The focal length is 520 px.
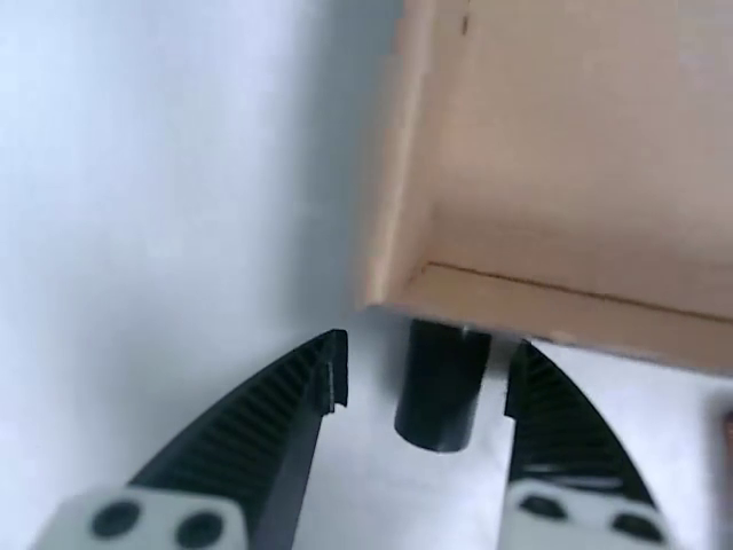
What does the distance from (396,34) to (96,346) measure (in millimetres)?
116

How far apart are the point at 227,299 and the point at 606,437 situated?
9.3cm

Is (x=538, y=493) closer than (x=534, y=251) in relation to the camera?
Yes

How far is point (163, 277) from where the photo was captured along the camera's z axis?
0.456ft

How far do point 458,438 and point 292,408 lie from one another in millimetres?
38

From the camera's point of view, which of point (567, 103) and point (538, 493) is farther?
point (567, 103)

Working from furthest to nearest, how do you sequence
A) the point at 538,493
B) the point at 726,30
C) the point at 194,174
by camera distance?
1. the point at 194,174
2. the point at 726,30
3. the point at 538,493

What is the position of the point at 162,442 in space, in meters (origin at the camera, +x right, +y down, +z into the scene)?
(-0.058, 0.050, 0.150)

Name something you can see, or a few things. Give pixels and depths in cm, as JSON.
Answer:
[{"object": "black cylinder", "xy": [441, 391], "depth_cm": 11.2}, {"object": "worktop", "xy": [150, 173], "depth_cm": 13.4}, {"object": "cardboard box", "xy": [560, 149], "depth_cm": 11.3}]

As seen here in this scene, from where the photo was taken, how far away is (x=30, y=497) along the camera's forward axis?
0.540ft

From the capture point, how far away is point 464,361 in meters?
0.111

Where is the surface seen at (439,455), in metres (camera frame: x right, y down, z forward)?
(0.019, 0.048, 0.133)

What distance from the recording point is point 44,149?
0.139 meters

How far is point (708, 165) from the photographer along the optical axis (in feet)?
0.353

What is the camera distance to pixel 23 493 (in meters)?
0.165

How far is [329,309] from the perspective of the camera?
0.131 metres

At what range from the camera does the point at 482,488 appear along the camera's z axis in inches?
5.22

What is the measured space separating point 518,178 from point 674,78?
3.5 centimetres
